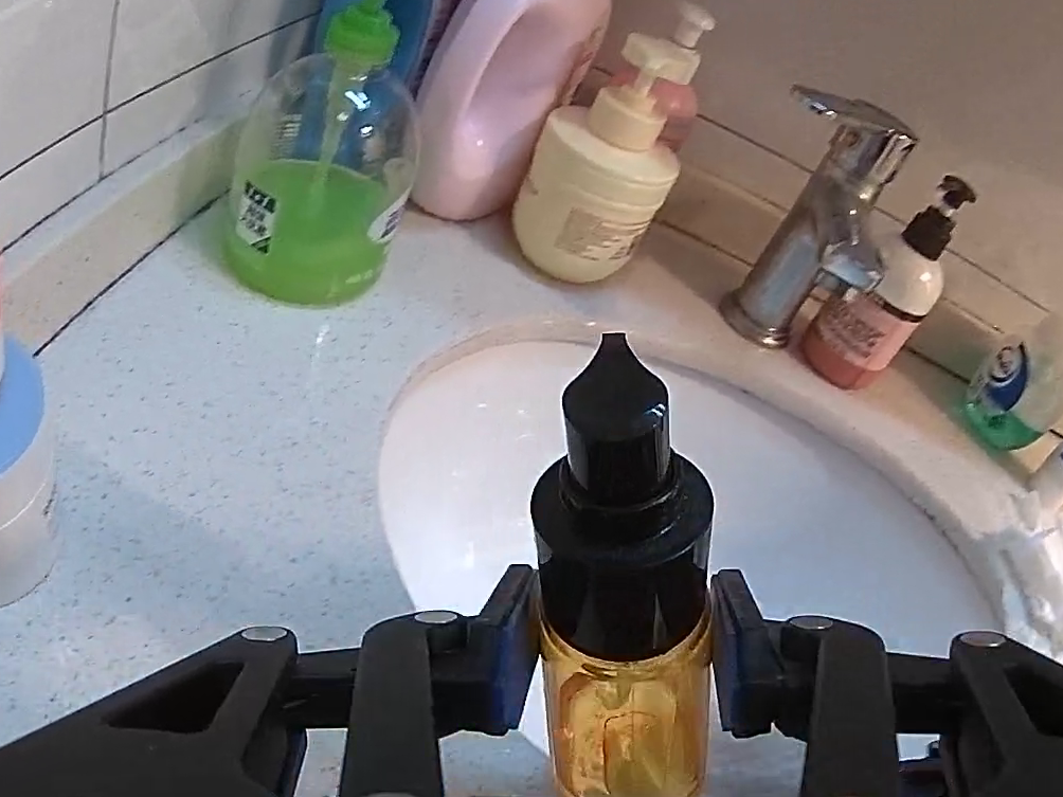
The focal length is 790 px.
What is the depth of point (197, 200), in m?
0.34
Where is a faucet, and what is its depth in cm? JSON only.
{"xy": [835, 194], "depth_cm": 42.4}
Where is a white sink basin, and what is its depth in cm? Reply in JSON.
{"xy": [817, 532], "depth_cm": 49.4}
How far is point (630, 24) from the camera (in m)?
0.48
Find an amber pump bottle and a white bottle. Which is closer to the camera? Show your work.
Amber pump bottle: pixel (624, 513), depth ≈ 12.5 cm
White bottle: pixel (600, 175), depth ≈ 38.8 cm
Compare the depths: 12.5 < 38.8
Answer: amber pump bottle
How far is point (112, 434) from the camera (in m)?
0.25
